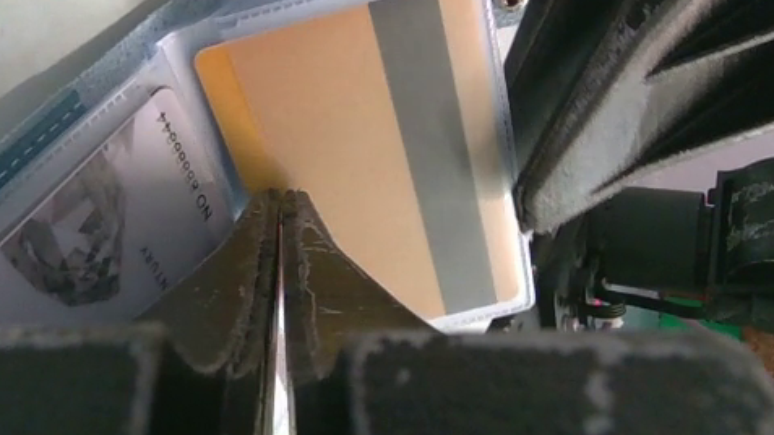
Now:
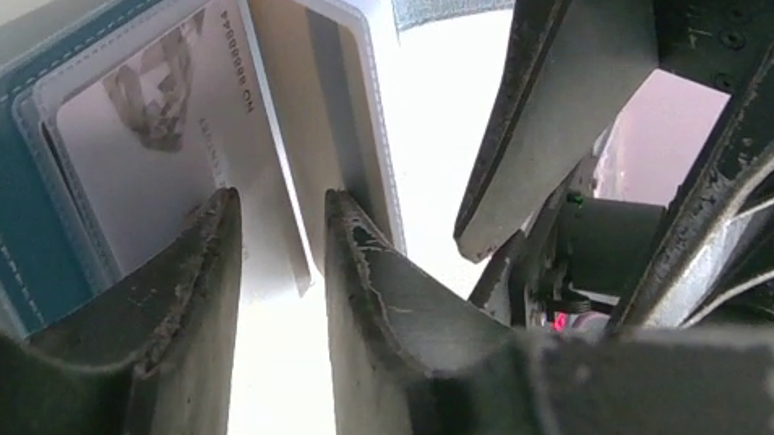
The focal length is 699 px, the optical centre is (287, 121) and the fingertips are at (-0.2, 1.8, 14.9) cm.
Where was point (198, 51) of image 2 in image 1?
[130, 171]
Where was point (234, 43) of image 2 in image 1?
[178, 146]
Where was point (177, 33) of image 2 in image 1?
[99, 158]
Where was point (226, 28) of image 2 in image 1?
[166, 132]
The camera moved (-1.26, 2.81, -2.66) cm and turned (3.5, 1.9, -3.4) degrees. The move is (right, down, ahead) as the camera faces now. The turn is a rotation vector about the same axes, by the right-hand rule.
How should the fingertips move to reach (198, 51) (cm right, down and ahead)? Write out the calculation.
In image 1: (130, 171)
Lens distortion: small
With the camera's turn undone = (130, 171) rotated by (-3.5, -1.9, 3.4) degrees = (100, 204)
Parallax in y = 204 - 51 = 153 px
Pixels from centre = 204 - 121 = 83 px
Depth = (focal length × move down - pixels from centre × move ahead) / parallax = (699 × 2.81 - 83 × (-2.66)) / 153 = (1964.19 - (-220.78)) / 153 = 2184.97 / 153 = 14.3 cm
Right of the camera = (x - centre x) × depth / focal length = (198 - 287) × 14.3 / 699 = -1.8 cm
Down from the camera = (y - centre y) × depth / focal length = (51 - 121) × 14.3 / 699 = -1.4 cm
From the fingertips = (right, down, depth) - fingertips = (-1.8, -1.4, 14.3) - (-0.2, 1.8, 14.9) = (-1.6, -3.2, -0.6) cm
Would the fingertips close on that exact spot? no
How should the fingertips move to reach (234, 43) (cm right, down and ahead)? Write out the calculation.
In image 1: (178, 146)
Lens distortion: small
With the camera's turn undone = (178, 146) rotated by (-3.5, -1.9, 3.4) degrees = (151, 182)
Parallax in y = 182 - 43 = 139 px
Pixels from centre = 182 - 121 = 61 px
Depth = (focal length × move down - pixels from centre × move ahead) / parallax = (699 × 2.81 - 61 × (-2.66)) / 139 = (1964.19 - (-162.26)) / 139 = 2126.45 / 139 = 15.3 cm
Right of the camera = (x - centre x) × depth / focal length = (234 - 287) × 15.3 / 699 = -1.2 cm
Down from the camera = (y - centre y) × depth / focal length = (43 - 121) × 15.3 / 699 = -1.7 cm
From the fingertips = (right, down, depth) - fingertips = (-1.2, -1.7, 15.3) - (-0.2, 1.8, 14.9) = (-1.0, -3.5, 0.4) cm
Would the fingertips close on that exact spot? no
